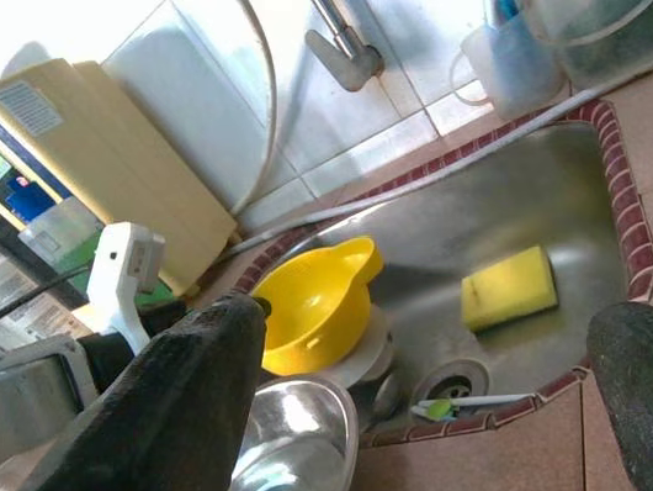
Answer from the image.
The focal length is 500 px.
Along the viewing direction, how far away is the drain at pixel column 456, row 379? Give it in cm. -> Around 49.9 centimetres
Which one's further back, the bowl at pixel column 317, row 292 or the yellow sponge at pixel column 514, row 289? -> The yellow sponge
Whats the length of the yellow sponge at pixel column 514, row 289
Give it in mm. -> Around 97 millimetres
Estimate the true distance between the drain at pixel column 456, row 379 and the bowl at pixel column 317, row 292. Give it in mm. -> Around 176 millimetres
